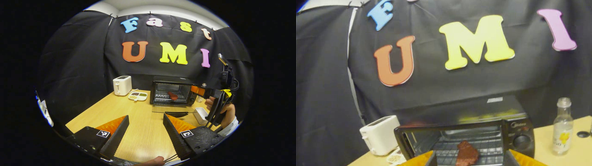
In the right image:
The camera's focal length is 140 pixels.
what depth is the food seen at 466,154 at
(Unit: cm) Approximately 37.1 cm.
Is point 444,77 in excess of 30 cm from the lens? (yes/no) Yes.
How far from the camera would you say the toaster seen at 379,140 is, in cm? The camera is 56.4 cm from the toaster seen at 379,140.
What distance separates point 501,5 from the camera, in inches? Point 501,5 sits about 23.8 in away.
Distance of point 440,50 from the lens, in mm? 708 mm from the camera.
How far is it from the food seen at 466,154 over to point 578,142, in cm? 41.6 cm
